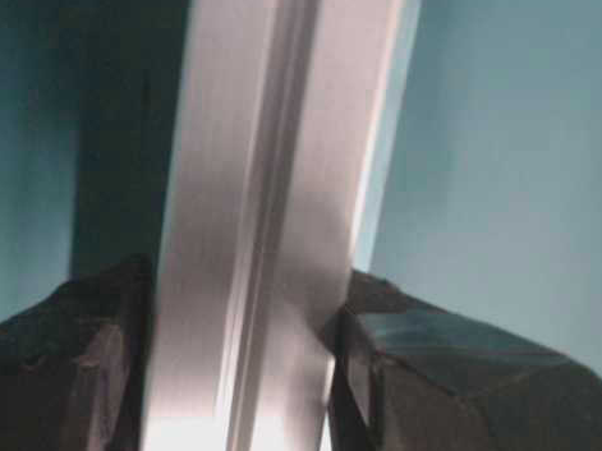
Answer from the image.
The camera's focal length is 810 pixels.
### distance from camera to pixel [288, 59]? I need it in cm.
11.3 cm

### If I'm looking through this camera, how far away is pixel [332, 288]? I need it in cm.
12.0 cm

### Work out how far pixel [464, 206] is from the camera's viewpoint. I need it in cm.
18.7 cm

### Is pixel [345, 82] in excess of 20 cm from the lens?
no

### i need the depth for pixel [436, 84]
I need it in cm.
17.9 cm

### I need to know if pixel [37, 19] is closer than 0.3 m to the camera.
yes

